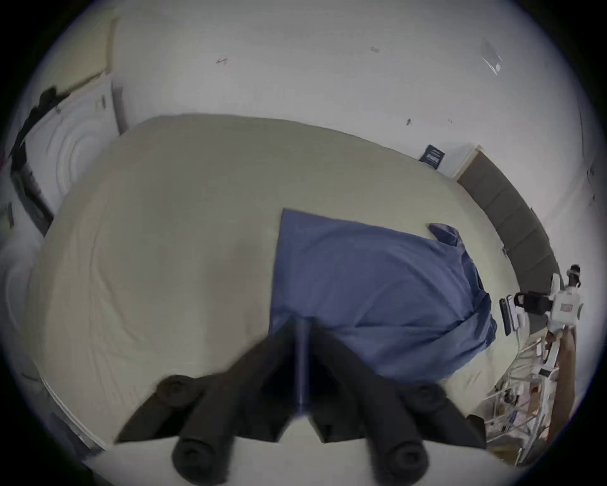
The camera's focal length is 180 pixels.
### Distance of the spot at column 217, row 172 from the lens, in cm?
approx. 38.7 cm

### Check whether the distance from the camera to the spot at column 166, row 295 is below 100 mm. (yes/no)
no

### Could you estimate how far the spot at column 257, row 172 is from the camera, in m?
approx. 0.415 m

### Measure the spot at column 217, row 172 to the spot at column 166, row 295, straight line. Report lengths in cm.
approx. 30.8 cm

